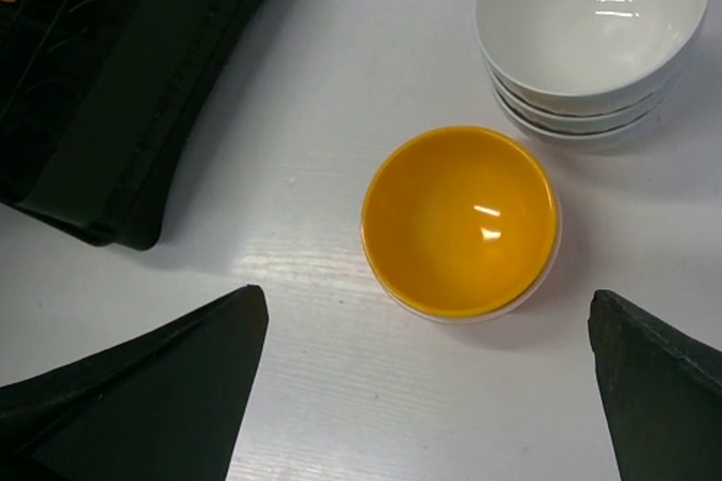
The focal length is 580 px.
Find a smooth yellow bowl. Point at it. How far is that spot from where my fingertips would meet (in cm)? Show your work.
Where the fingertips would meet: at (423, 301), depth ≈ 14.9 cm
Smooth yellow bowl: at (459, 214), depth ≈ 36.1 cm
Ahead = object depth - fingertip depth = 36.1 - 14.9 = 21.2 cm
Right of the fingertips ≈ 1.5 cm
Down from the fingertips ≈ -2.8 cm
Distance = √(ahead² + right² + down²) = √(21.2² + 1.5² + (-2.8)²) = 21.4 cm
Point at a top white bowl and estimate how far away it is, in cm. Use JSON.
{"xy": [589, 9], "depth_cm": 32.9}
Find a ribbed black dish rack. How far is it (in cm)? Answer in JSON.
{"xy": [148, 6], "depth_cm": 36.3}
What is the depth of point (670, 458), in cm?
9.4
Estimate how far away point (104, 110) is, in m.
0.359
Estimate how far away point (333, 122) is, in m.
0.434
